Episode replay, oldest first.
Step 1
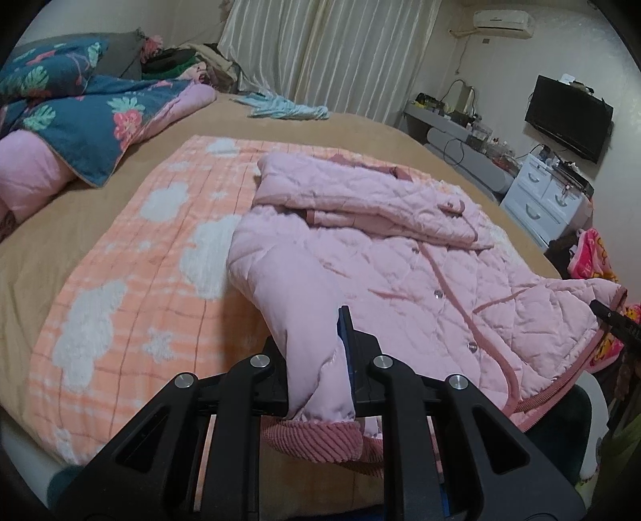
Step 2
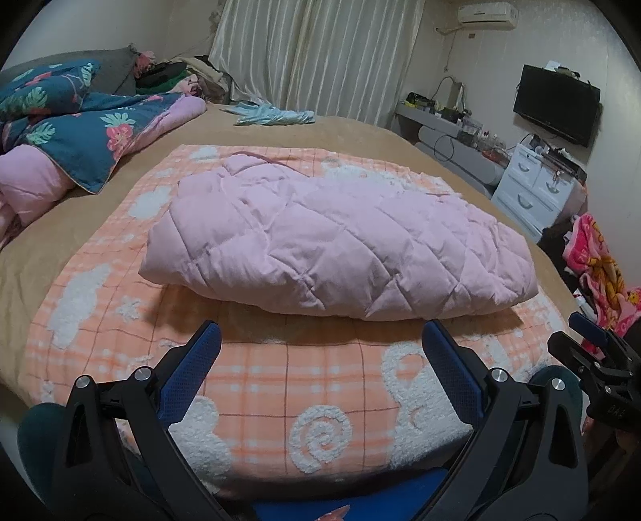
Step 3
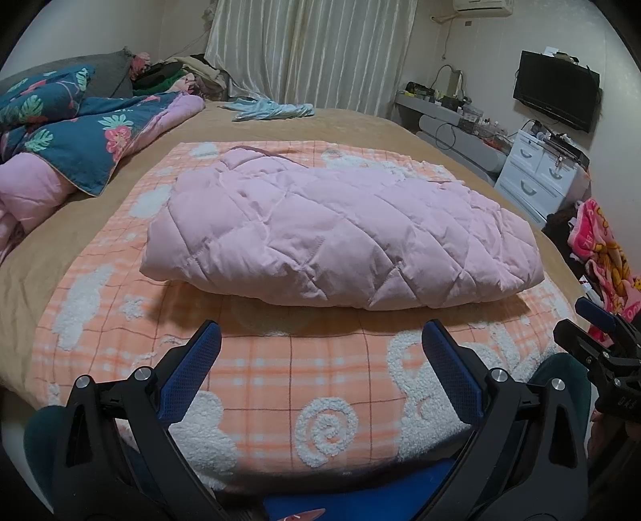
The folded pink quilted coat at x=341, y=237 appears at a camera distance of 24.3 centimetres.
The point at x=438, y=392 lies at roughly 23.1 centimetres from the camera.
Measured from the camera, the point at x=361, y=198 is 28.9 centimetres away.
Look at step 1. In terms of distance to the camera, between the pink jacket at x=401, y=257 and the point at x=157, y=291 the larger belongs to the pink jacket at x=401, y=257.
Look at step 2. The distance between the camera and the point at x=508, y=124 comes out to 146.3 centimetres.
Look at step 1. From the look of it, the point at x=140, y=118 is 48.1 centimetres from the camera.
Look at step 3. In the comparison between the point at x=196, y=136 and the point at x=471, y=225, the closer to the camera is the point at x=471, y=225.
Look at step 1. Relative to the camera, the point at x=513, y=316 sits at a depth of 30.9 centimetres.
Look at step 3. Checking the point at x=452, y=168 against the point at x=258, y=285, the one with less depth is the point at x=258, y=285.
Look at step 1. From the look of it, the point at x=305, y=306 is 10.3 centimetres from the camera.
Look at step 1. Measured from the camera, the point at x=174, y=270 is 27.0 centimetres away.
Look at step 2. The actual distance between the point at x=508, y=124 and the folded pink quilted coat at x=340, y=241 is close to 232.0 centimetres.
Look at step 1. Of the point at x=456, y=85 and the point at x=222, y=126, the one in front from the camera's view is the point at x=222, y=126.
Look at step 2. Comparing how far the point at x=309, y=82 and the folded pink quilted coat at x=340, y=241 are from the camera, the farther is the point at x=309, y=82.
